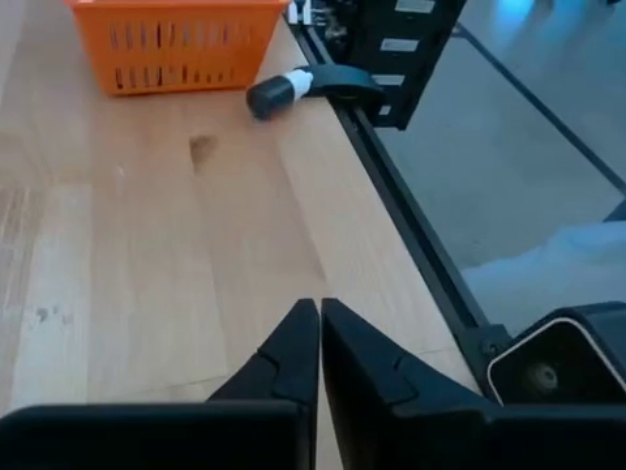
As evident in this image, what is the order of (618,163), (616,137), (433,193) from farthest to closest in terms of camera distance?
(616,137) > (618,163) > (433,193)

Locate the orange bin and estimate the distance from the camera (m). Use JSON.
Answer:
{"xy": [178, 43], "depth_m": 0.215}

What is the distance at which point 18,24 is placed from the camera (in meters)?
0.260

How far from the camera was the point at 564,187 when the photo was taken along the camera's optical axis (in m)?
1.761

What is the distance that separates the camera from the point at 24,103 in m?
0.213

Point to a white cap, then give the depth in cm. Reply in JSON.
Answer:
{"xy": [301, 82], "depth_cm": 26.0}

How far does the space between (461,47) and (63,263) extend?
8.858 feet

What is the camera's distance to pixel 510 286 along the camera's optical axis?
0.548 meters

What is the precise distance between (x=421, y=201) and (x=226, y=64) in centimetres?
136.0

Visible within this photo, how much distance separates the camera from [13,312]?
14.2 centimetres

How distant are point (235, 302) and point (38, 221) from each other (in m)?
0.092

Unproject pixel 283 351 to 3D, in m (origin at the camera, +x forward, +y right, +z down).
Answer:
(0.075, -0.005, 0.021)

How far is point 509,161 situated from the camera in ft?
5.937

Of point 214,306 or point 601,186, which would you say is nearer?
point 214,306

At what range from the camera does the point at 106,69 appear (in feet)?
0.695

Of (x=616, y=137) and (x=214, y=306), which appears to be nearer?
(x=214, y=306)

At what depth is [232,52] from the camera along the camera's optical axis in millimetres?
233

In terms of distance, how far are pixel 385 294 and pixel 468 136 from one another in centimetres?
185.3

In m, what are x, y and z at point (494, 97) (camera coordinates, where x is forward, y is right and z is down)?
(2.147, 0.882, -0.673)
